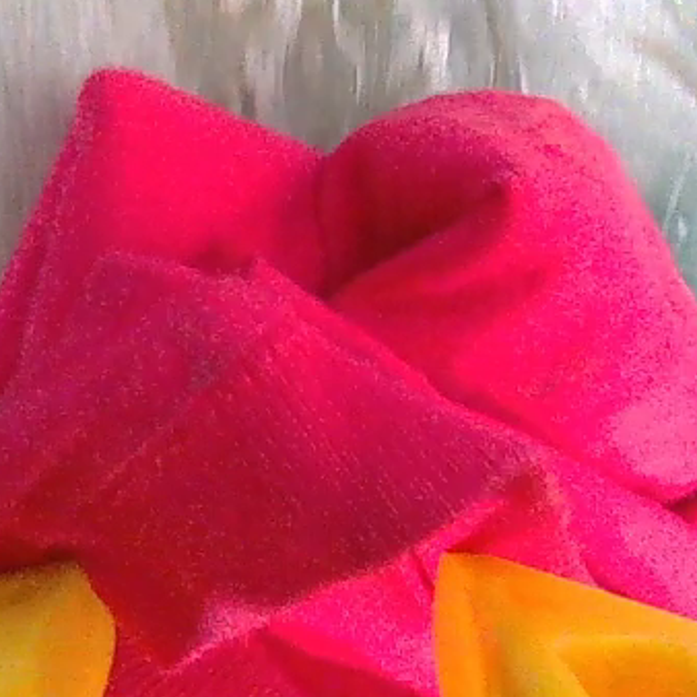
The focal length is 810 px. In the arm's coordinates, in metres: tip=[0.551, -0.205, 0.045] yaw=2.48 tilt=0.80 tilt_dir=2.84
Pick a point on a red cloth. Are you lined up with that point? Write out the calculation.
Red cloth: at (275, 374)
Going straight down, the gripper lands at: (262, 598)
Offset right in the picture ~ -0.009 m
Offset up in the picture ~ 0.031 m
Picture right, in the arm's axes = (cos(yaw), sin(yaw)) = (cos(2.48), sin(2.48)) = (-0.789, 0.614)
Picture up, in the arm's axes = (-sin(yaw), cos(yaw)) = (-0.614, -0.789)
Move = offset right * picture right + offset up * picture up = -0.009 * (-0.789, 0.614) + 0.031 * (-0.614, -0.789) = (-0.012, -0.030) m
Goal = tip + move = (0.551, -0.205) + (-0.012, -0.030) = (0.539, -0.235) m
Length of the move = sqrt((-0.012)**2 + (-0.030)**2) = 0.032 m
Lined up (within 0.02 m)? 0.032 >= 0.02, so no
